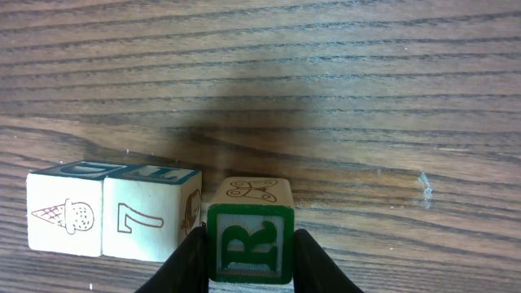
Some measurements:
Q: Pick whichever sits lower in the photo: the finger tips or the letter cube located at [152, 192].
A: the finger tips
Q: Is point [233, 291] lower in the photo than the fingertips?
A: yes
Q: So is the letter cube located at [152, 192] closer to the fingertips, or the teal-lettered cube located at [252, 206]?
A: teal-lettered cube
